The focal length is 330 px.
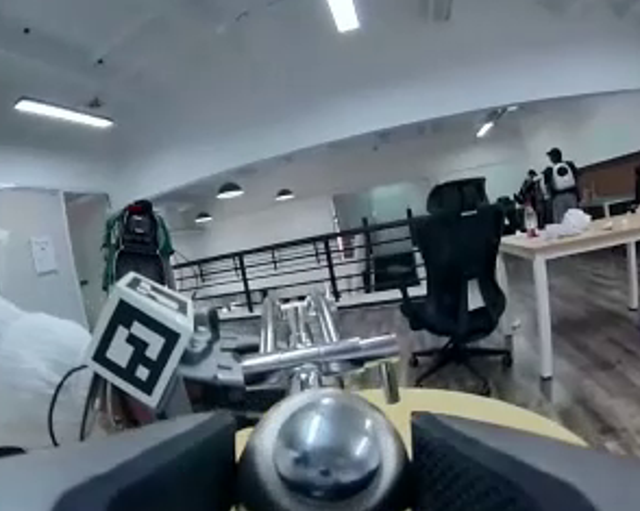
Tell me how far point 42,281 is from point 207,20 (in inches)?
152.49

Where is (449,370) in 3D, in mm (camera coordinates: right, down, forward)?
(837, 747, 1985)

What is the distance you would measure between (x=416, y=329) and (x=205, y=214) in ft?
15.074

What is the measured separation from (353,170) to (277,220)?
1.543 meters

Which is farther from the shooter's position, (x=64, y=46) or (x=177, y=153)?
(x=177, y=153)

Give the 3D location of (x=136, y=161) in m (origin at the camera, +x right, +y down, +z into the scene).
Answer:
(-2.958, -1.509, 4.792)

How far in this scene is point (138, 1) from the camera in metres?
2.685

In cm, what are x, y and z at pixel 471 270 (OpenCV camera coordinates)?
(78.0, 7.9, 160.9)

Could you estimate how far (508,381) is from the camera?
1679mm

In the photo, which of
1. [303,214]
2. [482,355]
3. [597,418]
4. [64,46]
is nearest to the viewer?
[597,418]

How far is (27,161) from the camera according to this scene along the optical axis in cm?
347.2

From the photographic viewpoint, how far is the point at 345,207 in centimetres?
561.4

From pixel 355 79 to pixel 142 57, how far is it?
9.226ft

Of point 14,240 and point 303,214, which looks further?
point 303,214

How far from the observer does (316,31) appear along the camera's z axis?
3781 mm

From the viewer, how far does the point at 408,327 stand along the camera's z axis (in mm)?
3026

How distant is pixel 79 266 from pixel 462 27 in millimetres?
6913

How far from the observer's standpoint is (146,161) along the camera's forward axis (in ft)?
15.588

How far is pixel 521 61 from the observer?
3.391 meters

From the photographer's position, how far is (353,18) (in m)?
2.534

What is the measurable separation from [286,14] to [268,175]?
2505mm

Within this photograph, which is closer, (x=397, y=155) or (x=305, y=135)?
(x=305, y=135)

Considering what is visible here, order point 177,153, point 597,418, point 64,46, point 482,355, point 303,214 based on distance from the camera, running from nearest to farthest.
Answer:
point 597,418
point 482,355
point 64,46
point 177,153
point 303,214
